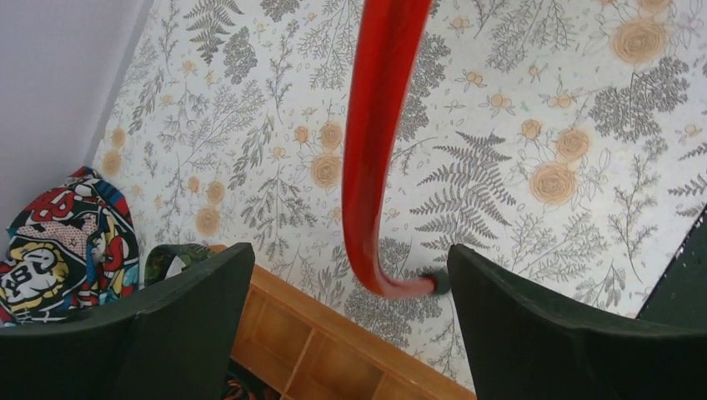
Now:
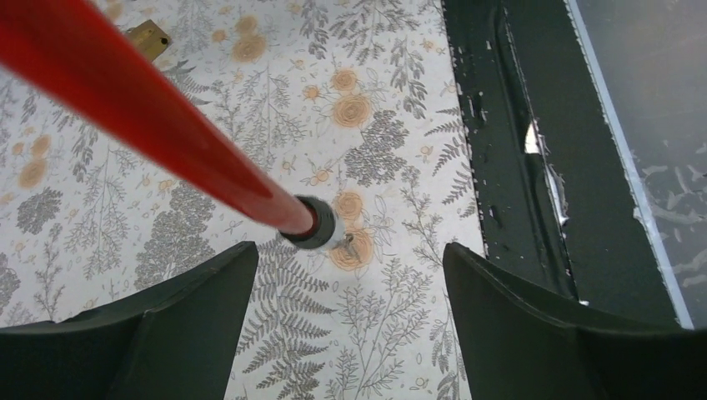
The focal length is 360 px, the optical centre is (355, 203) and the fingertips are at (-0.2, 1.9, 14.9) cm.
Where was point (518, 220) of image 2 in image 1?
out of view
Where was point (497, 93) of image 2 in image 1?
out of view
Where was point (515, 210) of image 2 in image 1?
out of view
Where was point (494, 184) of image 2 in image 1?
out of view
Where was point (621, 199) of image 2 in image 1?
out of view
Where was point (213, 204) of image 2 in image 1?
[444, 74]
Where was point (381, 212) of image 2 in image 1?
[600, 167]
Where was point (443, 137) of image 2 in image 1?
out of view
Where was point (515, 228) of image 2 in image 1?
out of view
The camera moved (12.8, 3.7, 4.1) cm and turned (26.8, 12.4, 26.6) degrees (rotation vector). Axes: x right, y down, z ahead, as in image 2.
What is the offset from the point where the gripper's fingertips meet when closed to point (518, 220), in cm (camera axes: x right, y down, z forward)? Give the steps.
In image 1: out of view, so can't triangulate
Depth by eye ≈ 30.0 cm
Right of the camera ≈ 13.8 cm
Down from the camera ≈ 1.4 cm
From the fingertips = (right, down, depth) − fingertips = (13.8, 1.4, 30.0) − (-0.2, 1.9, 14.9) = (14.0, -0.5, 15.1) cm
Would closing now pinch that exact spot? no
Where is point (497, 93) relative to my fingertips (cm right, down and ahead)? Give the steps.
In image 1: out of view, so can't triangulate
Depth by eye ≈ 34.4 cm
Right of the camera ≈ 13.7 cm
Down from the camera ≈ -10.6 cm
From the fingertips = (right, down, depth) − fingertips = (13.7, -10.6, 34.4) − (-0.2, 1.9, 14.9) = (13.9, -12.5, 19.5) cm
Would closing now pinch that exact spot? no
